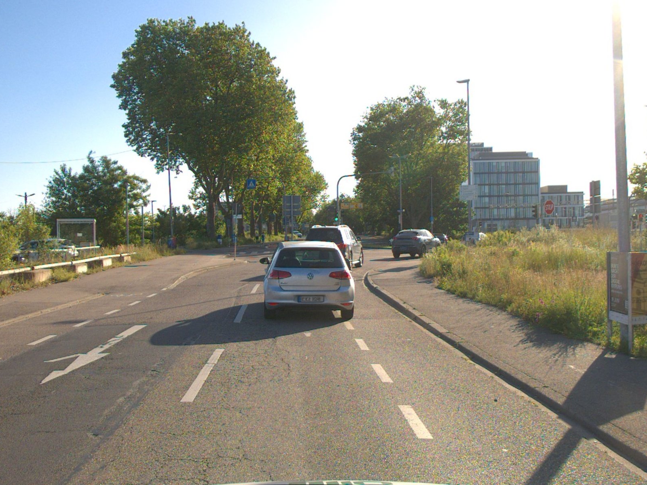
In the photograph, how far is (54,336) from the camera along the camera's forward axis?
10.8 meters

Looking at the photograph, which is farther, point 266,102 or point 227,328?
point 266,102

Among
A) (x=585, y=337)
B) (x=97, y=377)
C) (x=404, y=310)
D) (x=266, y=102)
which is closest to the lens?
(x=97, y=377)

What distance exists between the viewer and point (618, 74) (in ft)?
28.7

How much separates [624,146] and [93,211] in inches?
1566

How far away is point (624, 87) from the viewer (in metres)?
8.76

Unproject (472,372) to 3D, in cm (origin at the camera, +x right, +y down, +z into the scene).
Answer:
(176, 146, 776)

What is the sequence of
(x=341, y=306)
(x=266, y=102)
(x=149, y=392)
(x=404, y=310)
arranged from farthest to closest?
(x=266, y=102) → (x=404, y=310) → (x=341, y=306) → (x=149, y=392)

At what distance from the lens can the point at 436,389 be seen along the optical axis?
6.85 metres

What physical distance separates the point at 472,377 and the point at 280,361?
2322mm

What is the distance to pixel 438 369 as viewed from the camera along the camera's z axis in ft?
25.9

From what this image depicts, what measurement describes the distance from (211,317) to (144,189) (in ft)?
122

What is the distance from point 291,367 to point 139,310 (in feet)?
25.9

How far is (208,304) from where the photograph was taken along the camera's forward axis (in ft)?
50.0

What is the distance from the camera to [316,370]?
7556mm

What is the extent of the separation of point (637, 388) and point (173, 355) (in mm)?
5489

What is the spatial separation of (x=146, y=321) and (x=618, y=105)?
870 centimetres

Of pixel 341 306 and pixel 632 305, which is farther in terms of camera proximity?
pixel 341 306

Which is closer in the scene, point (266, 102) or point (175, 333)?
point (175, 333)

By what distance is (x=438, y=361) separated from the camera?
28.0 feet

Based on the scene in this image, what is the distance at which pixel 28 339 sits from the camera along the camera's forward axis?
10669 mm

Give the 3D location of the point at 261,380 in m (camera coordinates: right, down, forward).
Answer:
(-0.69, 1.44, 7.17)

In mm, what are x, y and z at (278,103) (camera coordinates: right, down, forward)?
(-4573, -13519, 66257)
